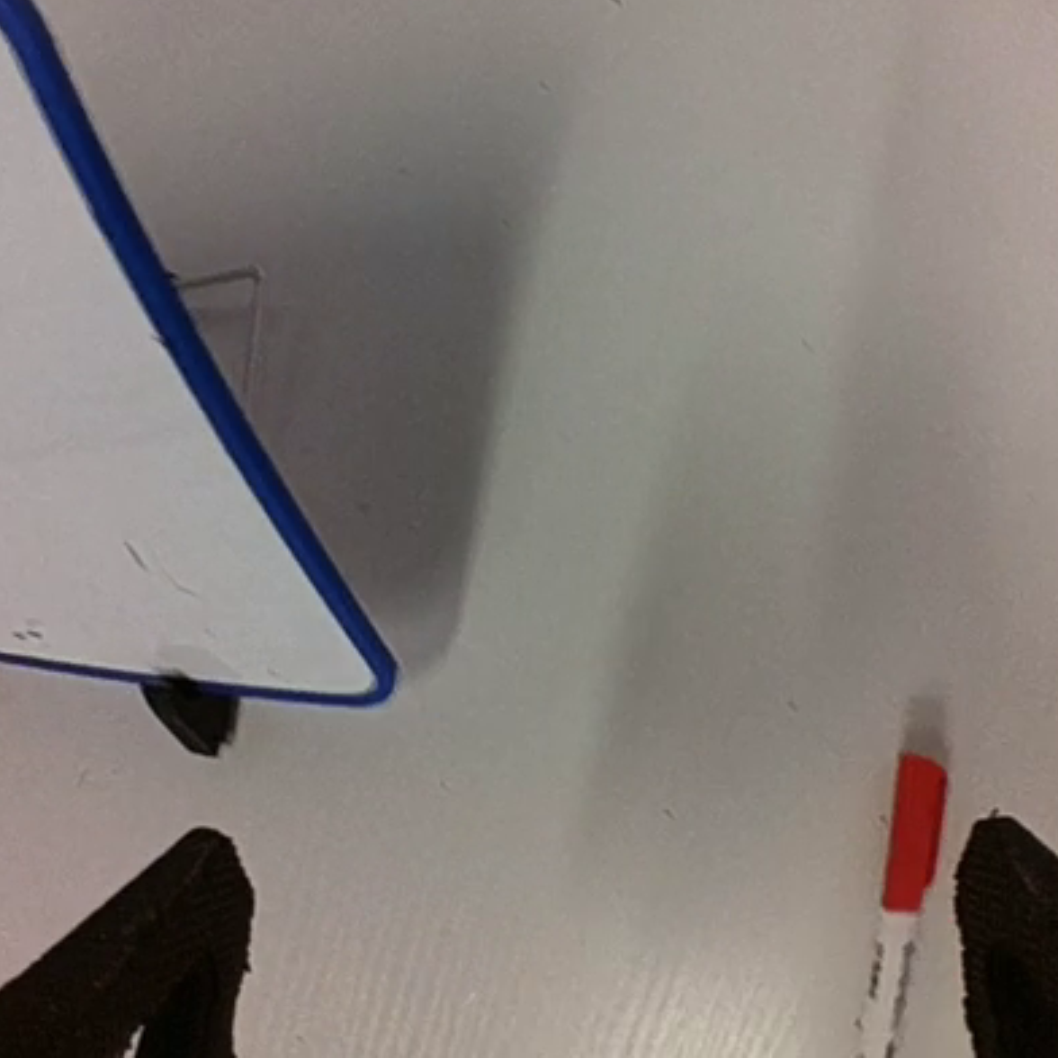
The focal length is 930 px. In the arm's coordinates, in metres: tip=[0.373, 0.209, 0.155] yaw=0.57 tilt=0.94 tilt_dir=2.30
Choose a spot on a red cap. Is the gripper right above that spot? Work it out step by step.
Red cap: pixel (921, 789)
Going straight down, the gripper lands at: (733, 856)
Offset right in the image: about 0.051 m
Offset up in the image: about 0.015 m
Image right, in the arm's axes = (cos(yaw), sin(yaw)) = (cos(0.57), sin(0.57)) = (0.842, 0.540)
Image up, in the arm's axes = (-sin(yaw), cos(yaw)) = (-0.540, 0.842)
Move = offset right * image right + offset up * image up = 0.051 * (0.842, 0.540) + 0.015 * (-0.540, 0.842) = (0.035, 0.040) m
Goal = tip + move = (0.373, 0.209) + (0.035, 0.040) = (0.408, 0.249) m
Length of the move = sqrt(0.035^2 + 0.040^2) = 0.053 m
Lined up (within 0.02 m)? 0.053 >= 0.02, so no
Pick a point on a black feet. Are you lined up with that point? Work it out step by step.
Black feet: pixel (201, 719)
Going straight down, the gripper lands at: (733, 856)
Offset right in the image: about -0.158 m
Offset up in the image: about 0.035 m
Image right, in the arm's axes = (cos(yaw), sin(yaw)) = (cos(0.57), sin(0.57)) = (0.842, 0.540)
Image up, in the arm's axes = (-sin(yaw), cos(yaw)) = (-0.540, 0.842)
Move = offset right * image right + offset up * image up = -0.158 * (0.842, 0.540) + 0.035 * (-0.540, 0.842) = (-0.152, -0.056) m
Goal = tip + move = (0.373, 0.209) + (-0.152, -0.056) = (0.221, 0.153) m
Length of the move = sqrt((-0.152)^2 + (-0.056)^2) = 0.162 m
Lined up (within 0.02 m)? 0.162 >= 0.02, so no
